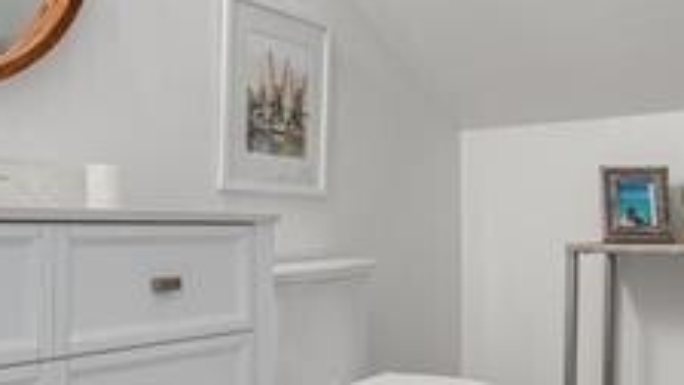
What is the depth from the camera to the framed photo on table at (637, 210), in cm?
234.0
